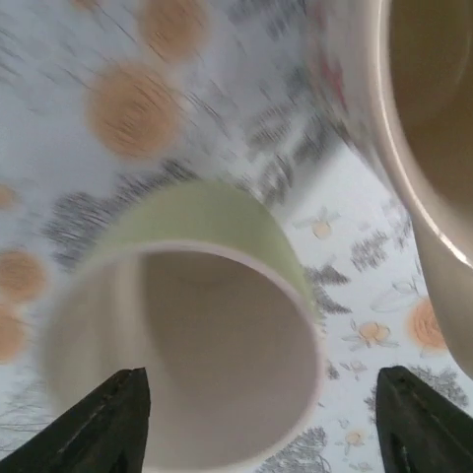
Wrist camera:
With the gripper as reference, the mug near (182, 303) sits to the left.
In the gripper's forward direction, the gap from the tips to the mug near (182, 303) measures eight centimetres.
